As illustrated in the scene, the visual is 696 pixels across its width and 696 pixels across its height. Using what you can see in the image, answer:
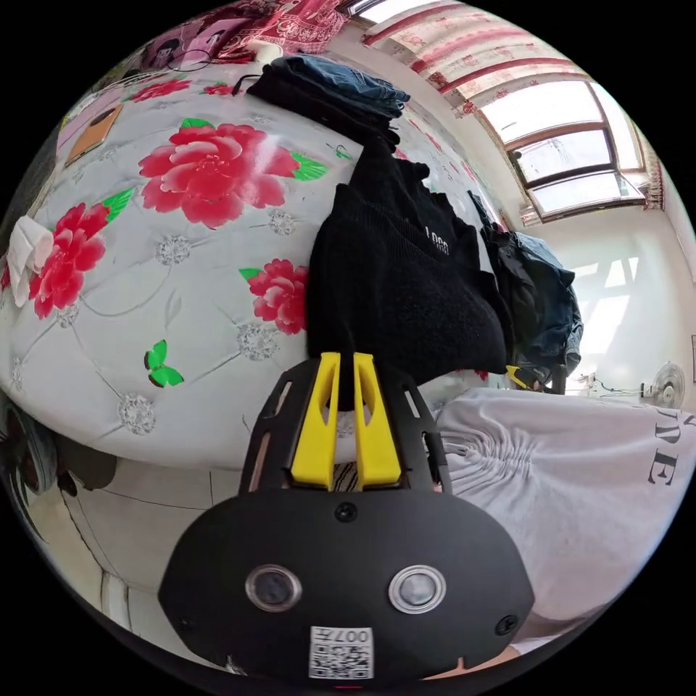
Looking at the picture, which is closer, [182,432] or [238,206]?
[182,432]

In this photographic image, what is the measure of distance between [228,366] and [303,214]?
231 mm

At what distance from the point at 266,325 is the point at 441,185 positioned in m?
0.947

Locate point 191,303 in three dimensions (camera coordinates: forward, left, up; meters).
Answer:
(0.165, 0.163, 0.052)

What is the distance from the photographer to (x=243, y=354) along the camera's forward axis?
193 mm

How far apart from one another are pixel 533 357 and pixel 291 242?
1162 mm

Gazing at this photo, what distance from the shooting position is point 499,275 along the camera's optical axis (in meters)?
0.836

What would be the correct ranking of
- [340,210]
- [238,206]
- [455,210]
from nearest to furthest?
1. [238,206]
2. [340,210]
3. [455,210]

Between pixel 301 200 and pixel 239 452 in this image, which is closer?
pixel 239 452

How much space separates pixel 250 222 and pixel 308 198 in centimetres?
10.9

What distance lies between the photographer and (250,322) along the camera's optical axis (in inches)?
7.92

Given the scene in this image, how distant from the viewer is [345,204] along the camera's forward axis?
0.261 meters

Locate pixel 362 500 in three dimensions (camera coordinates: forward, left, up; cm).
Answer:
(5.0, -0.3, -4.2)

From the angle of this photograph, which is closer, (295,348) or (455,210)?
(295,348)

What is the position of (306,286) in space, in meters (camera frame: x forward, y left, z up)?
(0.247, 0.057, 0.086)

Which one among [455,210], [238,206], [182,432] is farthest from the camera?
[455,210]

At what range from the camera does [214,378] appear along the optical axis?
173mm

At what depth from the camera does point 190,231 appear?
0.162 m

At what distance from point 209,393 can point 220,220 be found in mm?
200

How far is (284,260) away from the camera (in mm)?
232

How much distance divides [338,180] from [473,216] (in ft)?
3.218

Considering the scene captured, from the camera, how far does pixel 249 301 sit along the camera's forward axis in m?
0.203

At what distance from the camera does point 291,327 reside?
22.8 cm
